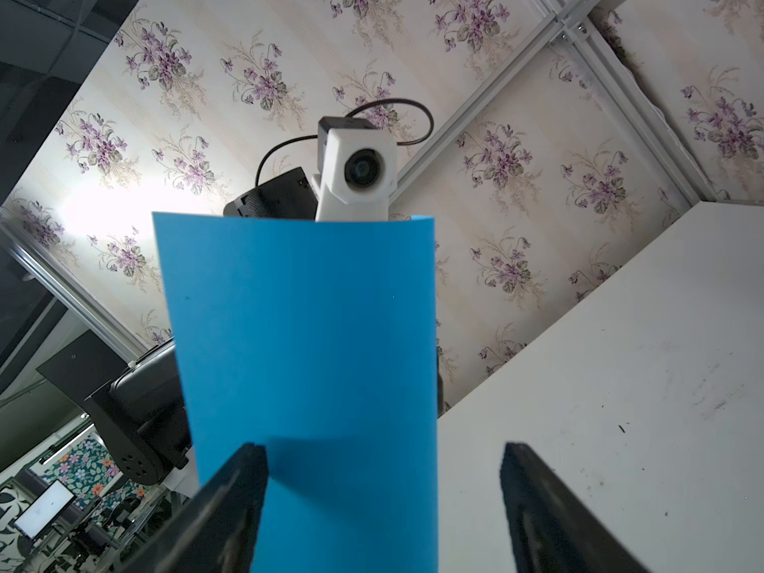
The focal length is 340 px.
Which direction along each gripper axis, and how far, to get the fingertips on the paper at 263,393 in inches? That's 1.2 inches to the left, 0.7 inches up and 0.2 inches forward.
